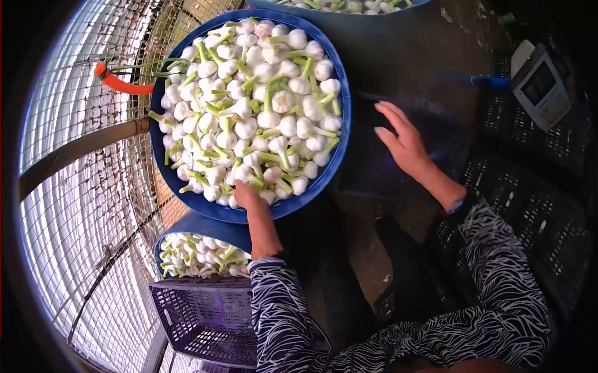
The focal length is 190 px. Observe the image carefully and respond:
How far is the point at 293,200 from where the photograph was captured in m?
0.54

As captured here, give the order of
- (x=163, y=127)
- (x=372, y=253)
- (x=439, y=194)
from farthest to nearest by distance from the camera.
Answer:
(x=372, y=253) > (x=163, y=127) > (x=439, y=194)

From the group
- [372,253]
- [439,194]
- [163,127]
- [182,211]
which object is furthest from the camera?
[372,253]

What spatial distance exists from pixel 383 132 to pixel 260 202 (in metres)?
0.29

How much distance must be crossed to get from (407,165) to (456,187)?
0.10 metres

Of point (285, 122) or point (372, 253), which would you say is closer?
point (285, 122)

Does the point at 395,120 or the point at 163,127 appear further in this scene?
the point at 163,127

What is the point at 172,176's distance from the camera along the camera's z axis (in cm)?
48.0

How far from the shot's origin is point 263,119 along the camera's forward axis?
17.90 inches

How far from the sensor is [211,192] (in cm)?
51.6

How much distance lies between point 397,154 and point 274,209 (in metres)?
0.37

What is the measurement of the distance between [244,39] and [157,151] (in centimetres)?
41.0

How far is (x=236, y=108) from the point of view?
0.43m

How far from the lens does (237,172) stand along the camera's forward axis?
503mm

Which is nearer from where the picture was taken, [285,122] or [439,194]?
[439,194]

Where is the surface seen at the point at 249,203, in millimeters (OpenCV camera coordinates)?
(-130, 39, 405)

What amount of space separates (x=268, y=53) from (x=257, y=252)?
1.503ft

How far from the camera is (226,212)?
563 mm

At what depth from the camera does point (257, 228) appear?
0.37m

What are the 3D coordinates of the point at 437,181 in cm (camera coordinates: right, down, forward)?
(21.7, -0.6, 26.7)

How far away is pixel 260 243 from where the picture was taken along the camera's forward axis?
352mm

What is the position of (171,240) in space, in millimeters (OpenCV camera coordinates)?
(-440, 178, 481)

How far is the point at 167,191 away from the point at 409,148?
767 mm
